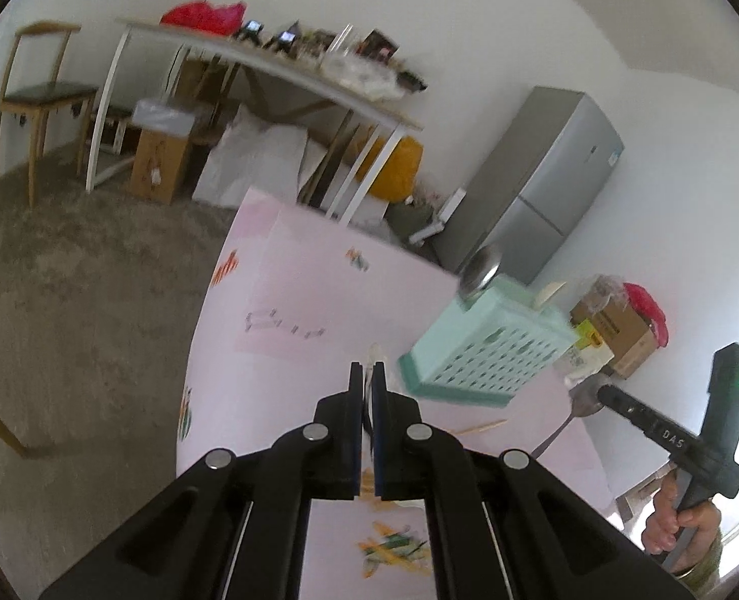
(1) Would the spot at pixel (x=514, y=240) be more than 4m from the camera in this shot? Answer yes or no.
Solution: No.
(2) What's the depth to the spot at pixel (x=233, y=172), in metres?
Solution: Approximately 1.24m.
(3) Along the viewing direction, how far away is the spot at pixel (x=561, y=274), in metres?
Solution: Approximately 1.96m.
